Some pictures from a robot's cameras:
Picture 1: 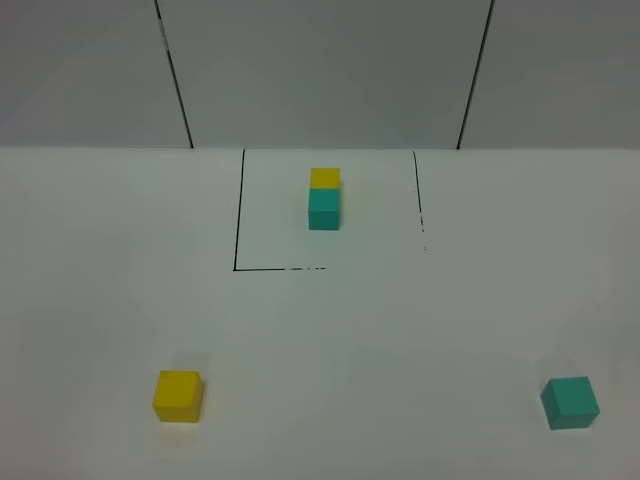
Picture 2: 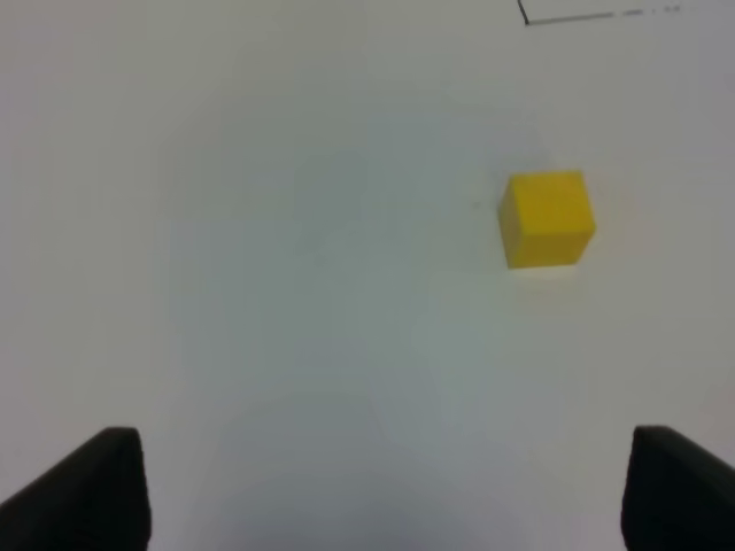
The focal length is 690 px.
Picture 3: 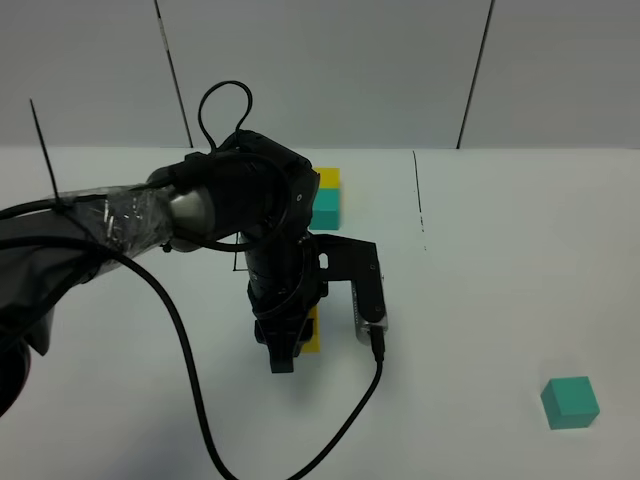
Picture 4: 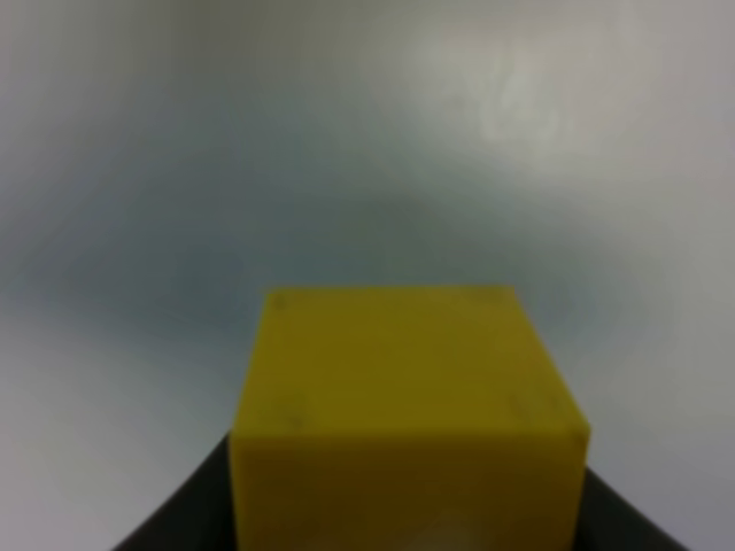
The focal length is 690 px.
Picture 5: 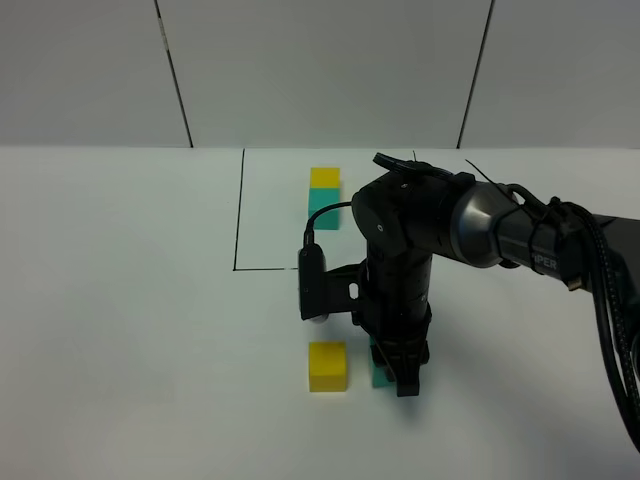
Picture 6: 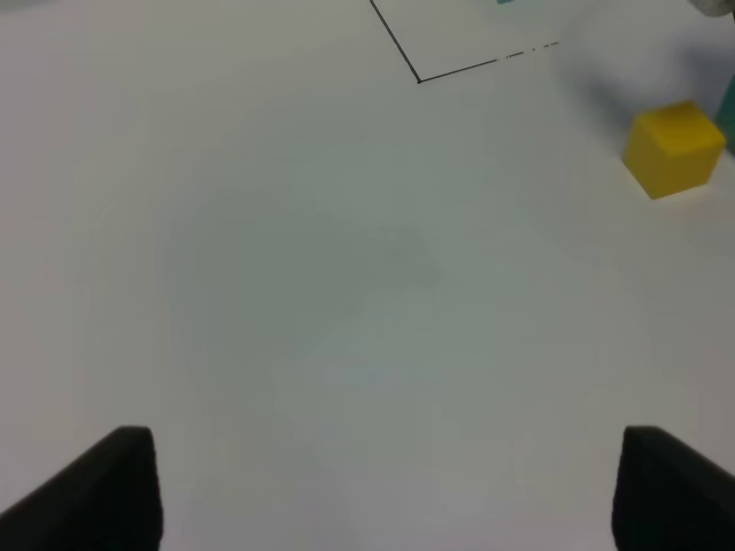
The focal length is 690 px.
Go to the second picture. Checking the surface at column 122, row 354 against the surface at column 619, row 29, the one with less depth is the surface at column 122, row 354.
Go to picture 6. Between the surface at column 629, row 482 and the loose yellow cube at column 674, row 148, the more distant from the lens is the loose yellow cube at column 674, row 148.
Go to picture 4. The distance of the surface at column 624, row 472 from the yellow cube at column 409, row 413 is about 12 cm.
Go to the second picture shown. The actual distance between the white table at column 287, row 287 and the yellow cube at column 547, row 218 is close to 14 cm.
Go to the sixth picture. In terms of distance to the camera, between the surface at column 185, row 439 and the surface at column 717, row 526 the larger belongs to the surface at column 185, row 439.
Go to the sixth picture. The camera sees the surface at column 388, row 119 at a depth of 48 cm.
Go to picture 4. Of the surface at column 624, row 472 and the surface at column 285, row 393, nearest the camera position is the surface at column 285, row 393.
